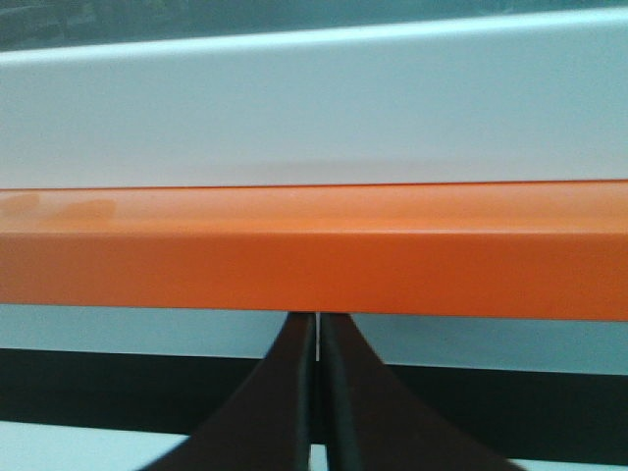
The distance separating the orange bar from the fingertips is 2.7 cm.
